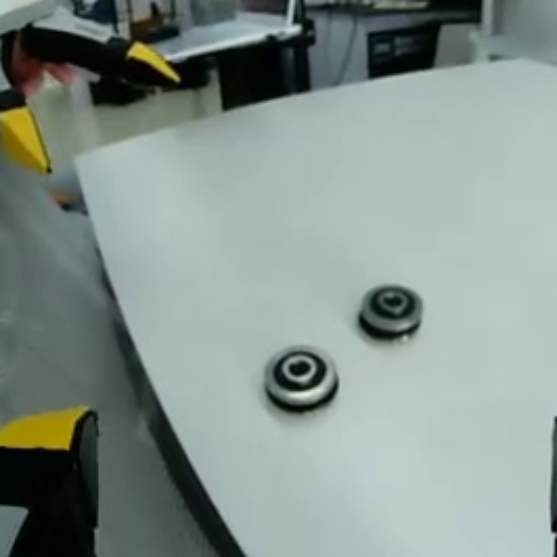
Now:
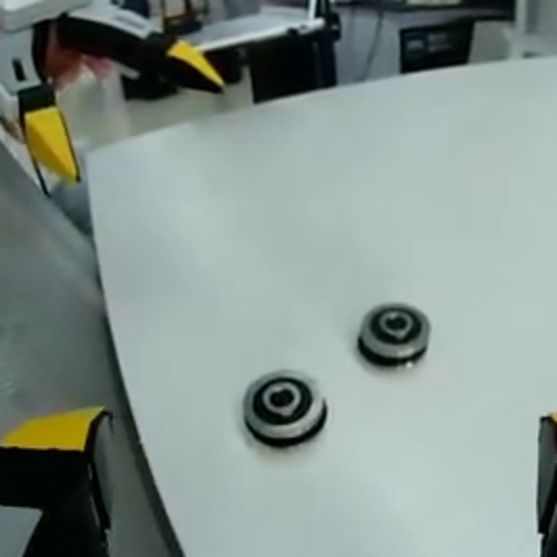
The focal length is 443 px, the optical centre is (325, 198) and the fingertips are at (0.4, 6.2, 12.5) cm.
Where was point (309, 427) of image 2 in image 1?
[324, 394]
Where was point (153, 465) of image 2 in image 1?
[181, 436]
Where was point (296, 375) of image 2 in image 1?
[310, 349]
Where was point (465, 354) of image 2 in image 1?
[458, 332]
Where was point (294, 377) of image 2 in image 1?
[308, 351]
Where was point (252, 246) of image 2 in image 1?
[248, 239]
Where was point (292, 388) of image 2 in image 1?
[308, 360]
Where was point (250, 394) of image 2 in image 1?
[270, 365]
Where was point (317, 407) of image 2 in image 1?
[330, 376]
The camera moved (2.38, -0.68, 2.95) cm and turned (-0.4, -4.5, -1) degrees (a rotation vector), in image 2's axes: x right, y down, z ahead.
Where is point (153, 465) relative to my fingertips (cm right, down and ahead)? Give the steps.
In image 1: (181, 436)
Lens distortion: too large to triangulate
Depth ≈ 19.0 cm
Right of the camera ≈ -9.1 cm
Down from the camera ≈ 14.1 cm
Offset = (right, down, depth) − fingertips = (-9.1, 14.1, 19.0) − (0.4, 6.2, 12.5) = (-9.5, 7.9, 6.5) cm
Would closing now pinch that exact spot? no
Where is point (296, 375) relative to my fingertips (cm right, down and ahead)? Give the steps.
In image 1: (310, 349)
Lens distortion: small
Corrected for the turn = (310, 349) rotated by (0.4, 4.5, 1) degrees = (342, 346)
Disparity in x = 342 − 296 = 46 px
Pixels from centre = 342 − 325 = 17 px
Depth = (focal length × move right − pixels from centre × move ahead) ÷ disparity = (443 × 2.38 − 17 × 2.95) ÷ 46 = (1054.34 − 50.15) ÷ 46 = 1004.19 ÷ 46 = 21.8 cm
Right of the camera ≈ -1.5 cm
Down from the camera ≈ 9.2 cm
Offset = (right, down, depth) − fingertips = (-1.5, 9.2, 21.8) − (0.4, 6.2, 12.5) = (-1.9, 3.0, 9.3) cm
Would closing now pinch that exact spot? no
